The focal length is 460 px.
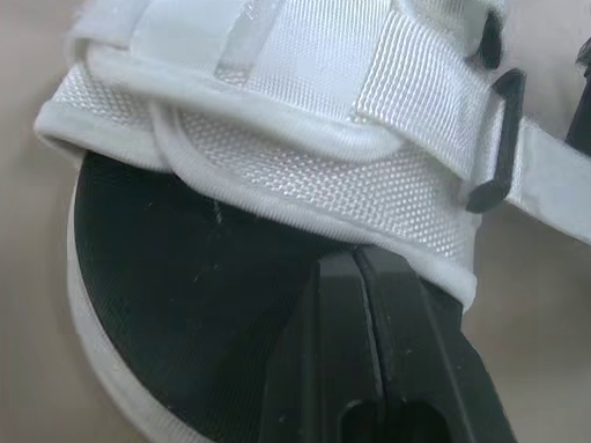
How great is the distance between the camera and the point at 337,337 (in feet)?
0.201

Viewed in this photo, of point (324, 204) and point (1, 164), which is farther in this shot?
point (1, 164)

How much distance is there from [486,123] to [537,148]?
0.024m

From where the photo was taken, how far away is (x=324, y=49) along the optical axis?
0.103 metres

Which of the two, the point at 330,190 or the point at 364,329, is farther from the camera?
the point at 330,190

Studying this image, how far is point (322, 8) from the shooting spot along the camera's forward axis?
0.106 m

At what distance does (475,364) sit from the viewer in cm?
5.9

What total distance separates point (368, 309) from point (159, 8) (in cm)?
7.9

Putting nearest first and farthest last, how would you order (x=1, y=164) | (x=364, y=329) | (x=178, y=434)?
(x=364, y=329) → (x=178, y=434) → (x=1, y=164)

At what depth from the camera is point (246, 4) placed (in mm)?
103

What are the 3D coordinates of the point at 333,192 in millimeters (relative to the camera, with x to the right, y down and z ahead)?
(8, -6, 100)

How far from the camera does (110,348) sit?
0.092 m

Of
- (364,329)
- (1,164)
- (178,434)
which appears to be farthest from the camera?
(1,164)

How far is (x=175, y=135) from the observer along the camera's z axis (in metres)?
0.098

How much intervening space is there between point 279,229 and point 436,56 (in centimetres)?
5.6

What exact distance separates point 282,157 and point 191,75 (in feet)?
0.082

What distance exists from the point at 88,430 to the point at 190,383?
0.026 meters

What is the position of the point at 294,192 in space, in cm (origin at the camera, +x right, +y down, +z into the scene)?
(0.0, -0.6, 9.8)

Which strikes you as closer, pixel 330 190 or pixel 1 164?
pixel 330 190

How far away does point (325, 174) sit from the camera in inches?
3.97

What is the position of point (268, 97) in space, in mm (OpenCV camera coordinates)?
(-5, -26, 96)

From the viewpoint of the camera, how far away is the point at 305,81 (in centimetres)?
9.9

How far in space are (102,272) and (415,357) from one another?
6.8 cm
